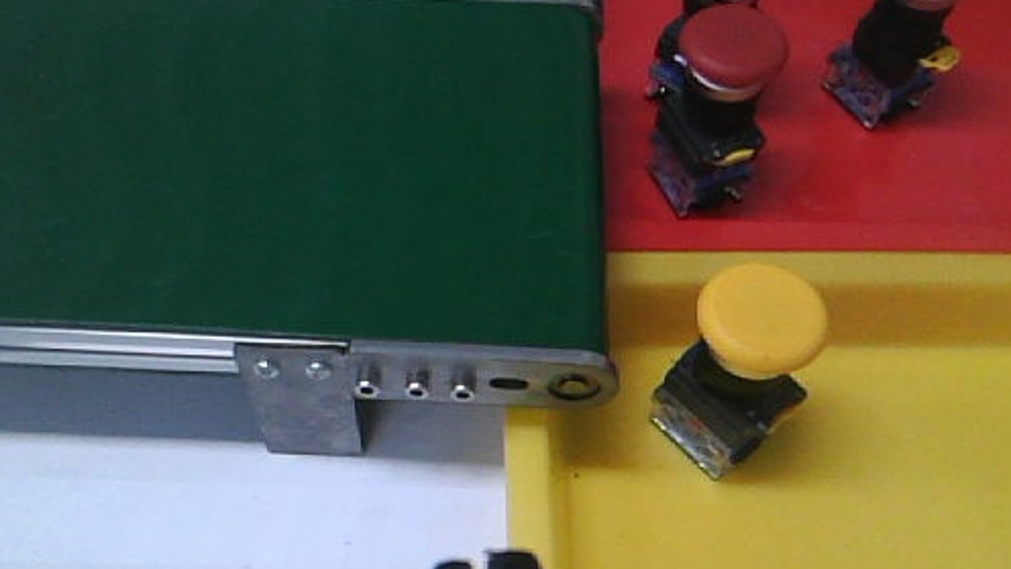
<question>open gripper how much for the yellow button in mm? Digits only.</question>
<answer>37</answer>
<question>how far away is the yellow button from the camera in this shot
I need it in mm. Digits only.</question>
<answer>294</answer>
